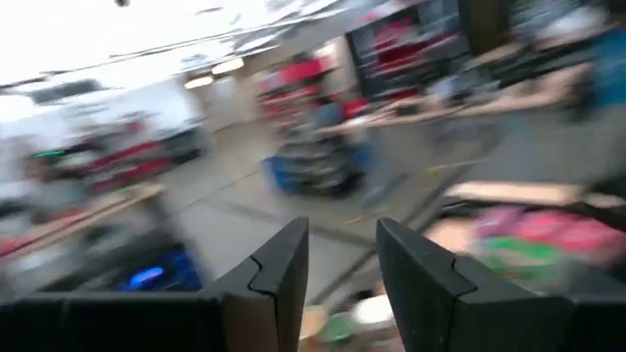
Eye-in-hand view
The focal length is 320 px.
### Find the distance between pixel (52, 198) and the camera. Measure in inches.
107.7 inches.

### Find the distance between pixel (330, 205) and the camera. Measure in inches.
132.0 inches.

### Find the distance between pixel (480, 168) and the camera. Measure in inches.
118.7 inches.

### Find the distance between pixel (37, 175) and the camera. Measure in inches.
130.2 inches.

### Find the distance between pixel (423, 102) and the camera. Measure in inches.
92.1 inches.

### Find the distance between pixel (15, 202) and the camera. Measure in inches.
103.1 inches.

